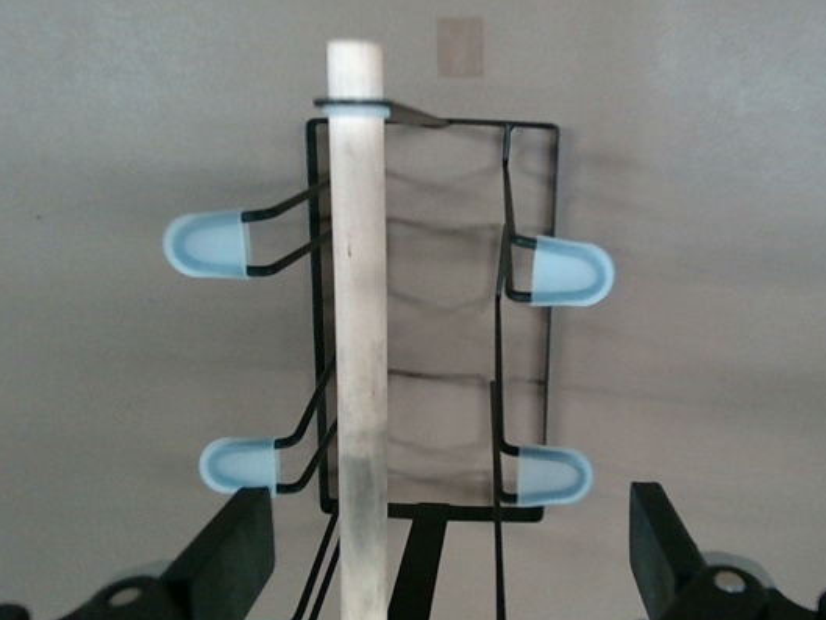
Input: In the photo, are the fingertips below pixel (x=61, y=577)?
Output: no
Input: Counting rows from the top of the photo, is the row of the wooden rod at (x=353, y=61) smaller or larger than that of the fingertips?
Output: smaller
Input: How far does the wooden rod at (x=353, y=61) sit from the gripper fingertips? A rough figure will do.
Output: 0.12 metres
